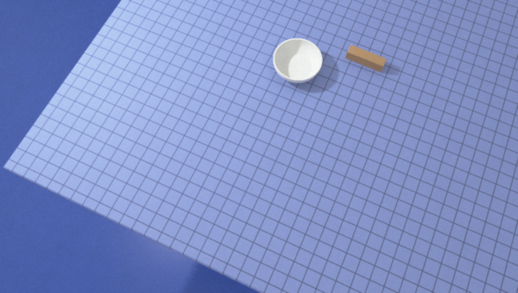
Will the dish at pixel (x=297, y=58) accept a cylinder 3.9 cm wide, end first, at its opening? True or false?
true

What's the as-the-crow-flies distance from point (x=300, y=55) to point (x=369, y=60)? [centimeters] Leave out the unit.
12.4

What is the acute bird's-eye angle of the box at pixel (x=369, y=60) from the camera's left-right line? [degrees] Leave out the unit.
26

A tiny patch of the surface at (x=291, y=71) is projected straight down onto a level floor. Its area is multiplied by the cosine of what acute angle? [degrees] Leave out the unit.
0

